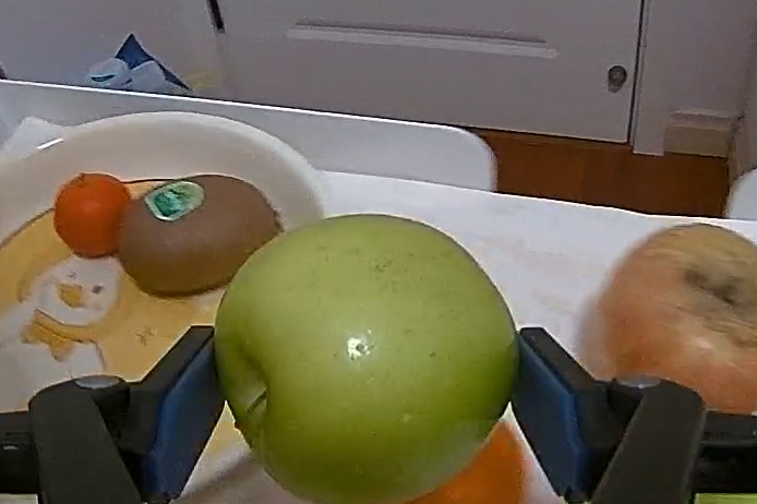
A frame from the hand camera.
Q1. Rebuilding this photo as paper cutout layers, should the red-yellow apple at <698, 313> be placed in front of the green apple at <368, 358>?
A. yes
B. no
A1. B

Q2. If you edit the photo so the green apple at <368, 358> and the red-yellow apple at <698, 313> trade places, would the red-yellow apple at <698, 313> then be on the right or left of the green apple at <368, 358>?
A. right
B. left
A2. B

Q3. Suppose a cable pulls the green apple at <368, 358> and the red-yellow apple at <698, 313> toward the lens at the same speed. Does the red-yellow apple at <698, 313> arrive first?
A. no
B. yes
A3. A

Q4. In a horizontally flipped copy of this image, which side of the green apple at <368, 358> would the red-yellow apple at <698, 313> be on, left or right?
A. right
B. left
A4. B

